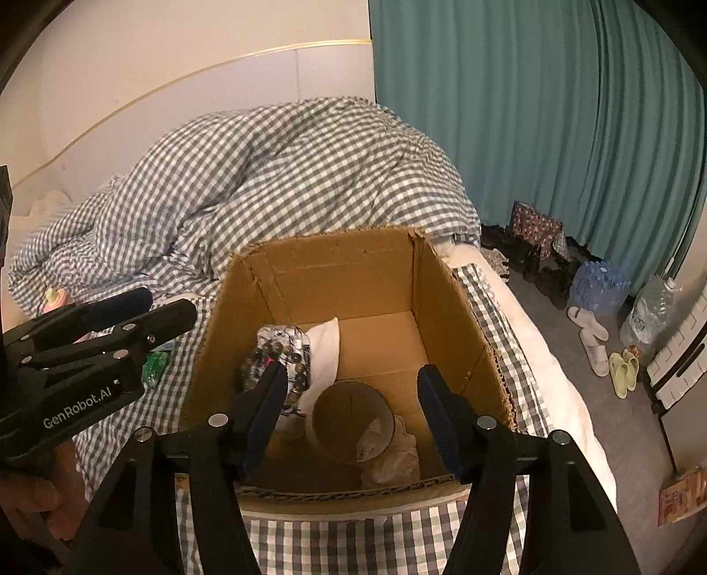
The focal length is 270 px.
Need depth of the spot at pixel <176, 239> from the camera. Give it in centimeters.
44
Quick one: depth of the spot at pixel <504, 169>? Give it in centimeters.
133
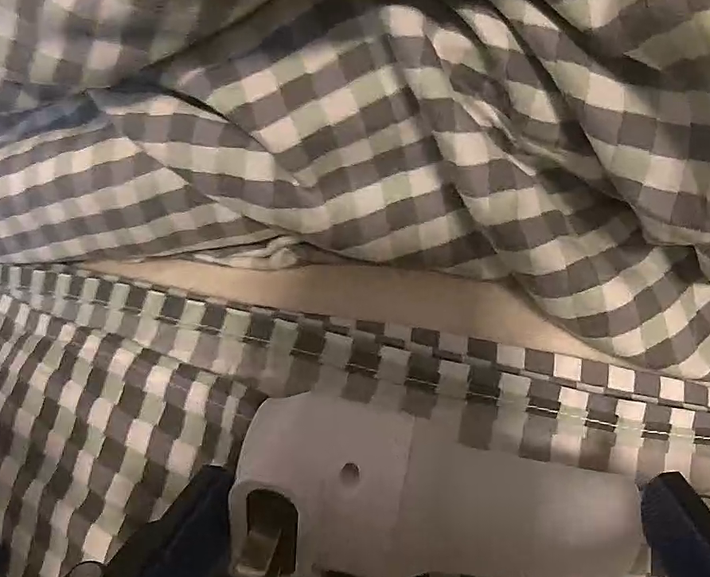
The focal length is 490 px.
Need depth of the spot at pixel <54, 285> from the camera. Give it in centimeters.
19
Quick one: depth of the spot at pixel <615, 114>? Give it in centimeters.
11
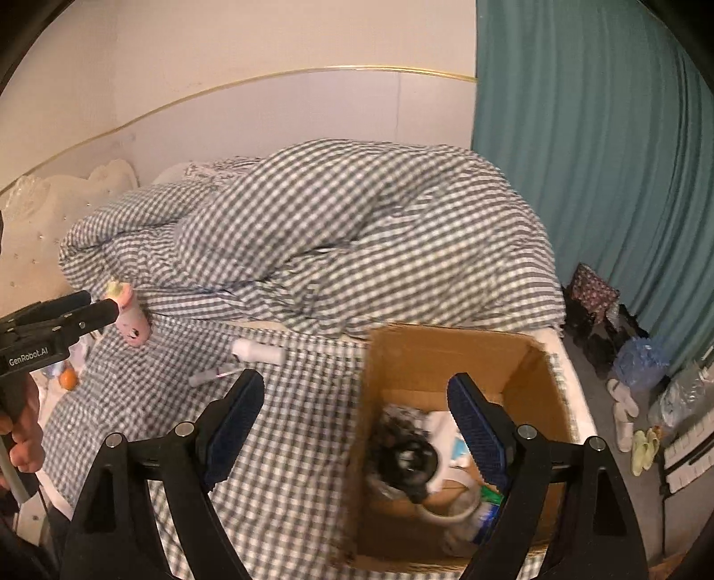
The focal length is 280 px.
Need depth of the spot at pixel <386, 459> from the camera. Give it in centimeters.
27
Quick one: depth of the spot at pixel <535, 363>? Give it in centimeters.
30
